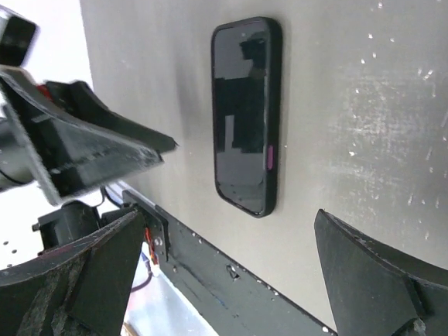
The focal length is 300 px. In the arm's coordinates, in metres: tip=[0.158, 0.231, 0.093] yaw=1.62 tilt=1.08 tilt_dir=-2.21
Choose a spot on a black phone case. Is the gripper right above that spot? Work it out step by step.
Black phone case: at (274, 65)
Spot straight below the gripper: (336, 188)
Gap right in the picture ≈ -0.051 m
Gap up in the picture ≈ 0.078 m
Picture right, in the arm's axes = (cos(yaw), sin(yaw)) = (cos(1.62), sin(1.62)) = (-0.049, 0.999)
Picture up, in the arm's axes = (-sin(yaw), cos(yaw)) = (-0.999, -0.049)
Move = gap right × picture right + gap up × picture up = -0.051 × (-0.049, 0.999) + 0.078 × (-0.999, -0.049) = (-0.075, -0.055) m
Goal = tip + move = (0.158, 0.231) + (-0.075, -0.055) = (0.083, 0.176) m
Length of the move = √((-0.075)² + (-0.055)²) = 0.093 m
Lined up (within 0.02 m)? 0.093 ≥ 0.02, so no
